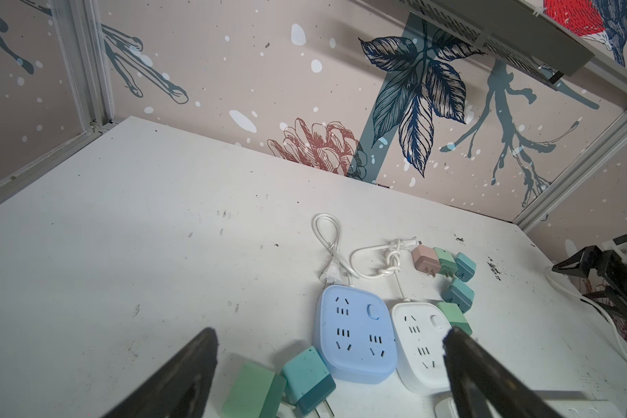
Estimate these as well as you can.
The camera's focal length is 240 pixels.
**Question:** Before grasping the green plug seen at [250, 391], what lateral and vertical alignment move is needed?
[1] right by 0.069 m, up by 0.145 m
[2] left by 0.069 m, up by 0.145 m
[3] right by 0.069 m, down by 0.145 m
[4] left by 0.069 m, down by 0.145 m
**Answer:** 4

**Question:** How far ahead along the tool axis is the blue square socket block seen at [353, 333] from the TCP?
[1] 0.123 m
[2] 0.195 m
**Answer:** 1

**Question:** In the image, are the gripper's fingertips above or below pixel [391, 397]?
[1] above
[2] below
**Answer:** 1

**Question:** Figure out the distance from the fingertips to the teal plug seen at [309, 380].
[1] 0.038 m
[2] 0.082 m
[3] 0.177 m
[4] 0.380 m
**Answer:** 3

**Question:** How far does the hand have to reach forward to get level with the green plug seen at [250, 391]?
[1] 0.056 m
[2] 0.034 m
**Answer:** 1

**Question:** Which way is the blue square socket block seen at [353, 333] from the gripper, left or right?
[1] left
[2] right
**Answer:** 2

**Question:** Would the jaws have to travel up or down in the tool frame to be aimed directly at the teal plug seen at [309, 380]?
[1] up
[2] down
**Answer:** 2

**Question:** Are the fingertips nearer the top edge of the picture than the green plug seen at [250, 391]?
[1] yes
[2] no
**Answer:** 1

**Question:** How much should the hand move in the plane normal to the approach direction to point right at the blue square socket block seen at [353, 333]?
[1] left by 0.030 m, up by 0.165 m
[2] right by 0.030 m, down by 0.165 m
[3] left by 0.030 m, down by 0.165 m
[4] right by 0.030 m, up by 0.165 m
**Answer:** 2

